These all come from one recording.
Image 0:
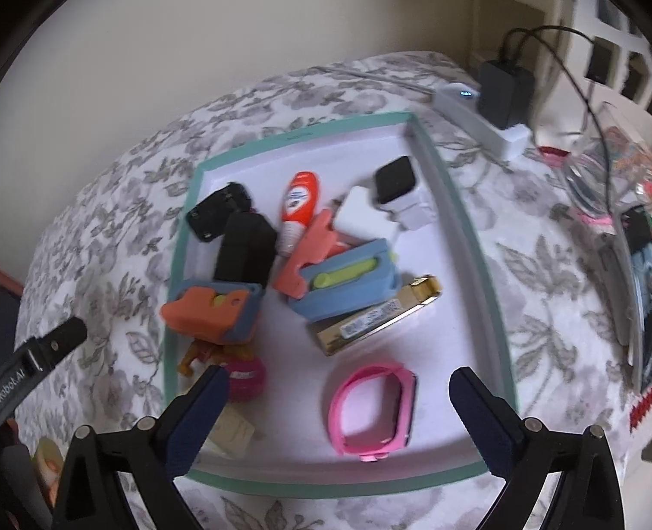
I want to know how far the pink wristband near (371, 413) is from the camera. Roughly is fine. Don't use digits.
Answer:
one hundred forty-seven millimetres
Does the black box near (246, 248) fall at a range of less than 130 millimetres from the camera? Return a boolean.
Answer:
false
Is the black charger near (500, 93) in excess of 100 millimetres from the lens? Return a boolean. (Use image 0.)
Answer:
true
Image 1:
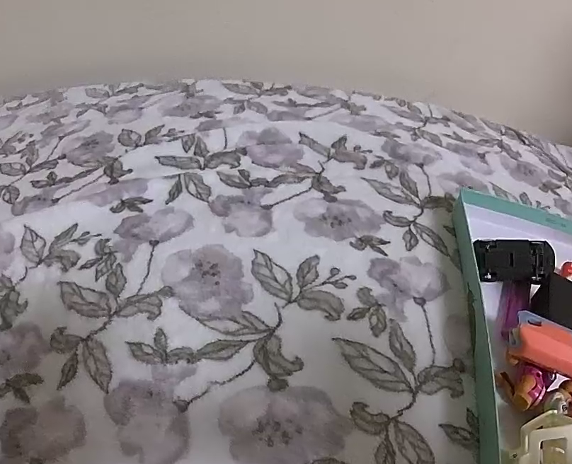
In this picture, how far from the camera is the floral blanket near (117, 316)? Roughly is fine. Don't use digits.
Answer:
two hundred ninety-two millimetres
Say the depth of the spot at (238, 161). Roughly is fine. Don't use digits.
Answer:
four hundred thirty-nine millimetres
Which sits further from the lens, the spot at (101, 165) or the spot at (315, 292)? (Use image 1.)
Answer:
the spot at (101, 165)
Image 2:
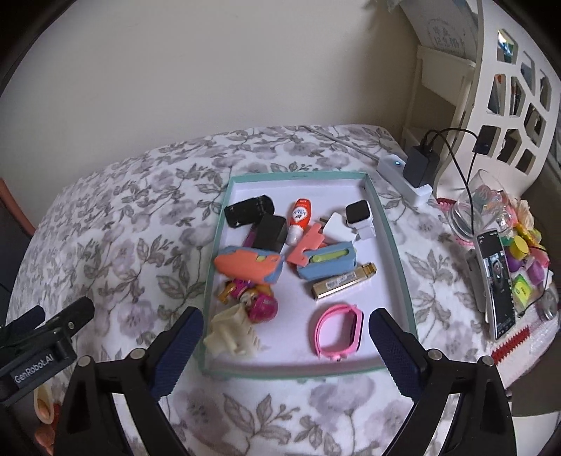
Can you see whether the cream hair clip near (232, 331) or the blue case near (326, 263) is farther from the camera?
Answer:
the blue case
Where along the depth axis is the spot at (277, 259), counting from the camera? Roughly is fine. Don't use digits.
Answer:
two hundred twenty-three millimetres
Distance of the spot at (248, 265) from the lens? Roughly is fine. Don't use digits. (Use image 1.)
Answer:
three hundred thirty-five millimetres
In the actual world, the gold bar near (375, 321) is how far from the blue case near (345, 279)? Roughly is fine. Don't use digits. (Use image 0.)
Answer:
thirty-one millimetres
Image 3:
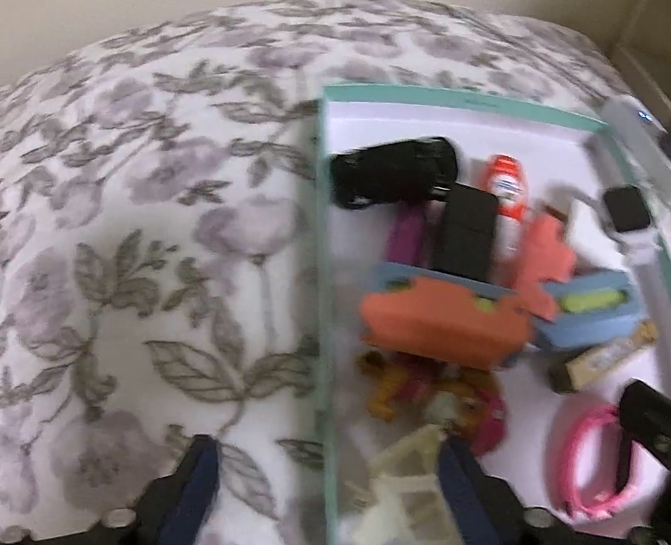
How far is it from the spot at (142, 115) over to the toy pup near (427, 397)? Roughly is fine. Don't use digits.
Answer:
three hundred seven millimetres
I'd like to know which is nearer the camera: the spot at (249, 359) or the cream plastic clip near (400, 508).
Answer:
the cream plastic clip near (400, 508)
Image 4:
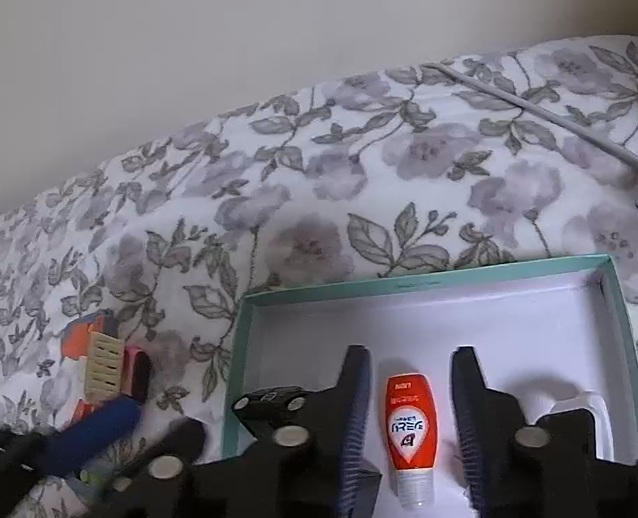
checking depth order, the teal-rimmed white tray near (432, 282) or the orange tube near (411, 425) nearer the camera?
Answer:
the orange tube
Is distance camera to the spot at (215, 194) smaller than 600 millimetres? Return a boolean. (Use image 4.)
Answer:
true
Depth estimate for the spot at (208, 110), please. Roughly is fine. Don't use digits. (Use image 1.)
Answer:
five hundred thirty-one millimetres
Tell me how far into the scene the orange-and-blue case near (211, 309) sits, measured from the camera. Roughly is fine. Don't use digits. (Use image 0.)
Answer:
one hundred forty-seven millimetres
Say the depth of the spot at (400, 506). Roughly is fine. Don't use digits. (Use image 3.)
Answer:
one hundred twenty-eight millimetres
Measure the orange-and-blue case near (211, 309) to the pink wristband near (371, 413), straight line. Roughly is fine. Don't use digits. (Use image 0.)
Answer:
one hundred eighteen millimetres
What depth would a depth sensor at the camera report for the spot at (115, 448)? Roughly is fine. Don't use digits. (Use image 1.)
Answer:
two hundred nineteen millimetres
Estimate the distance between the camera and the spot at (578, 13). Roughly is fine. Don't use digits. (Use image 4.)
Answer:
three hundred thirteen millimetres
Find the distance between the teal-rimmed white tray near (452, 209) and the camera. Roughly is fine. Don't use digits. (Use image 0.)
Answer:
one hundred eighty-three millimetres
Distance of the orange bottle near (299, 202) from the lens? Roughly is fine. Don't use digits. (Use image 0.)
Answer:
two hundred five millimetres
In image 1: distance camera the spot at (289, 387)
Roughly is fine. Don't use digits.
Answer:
two hundred fifty-eight millimetres
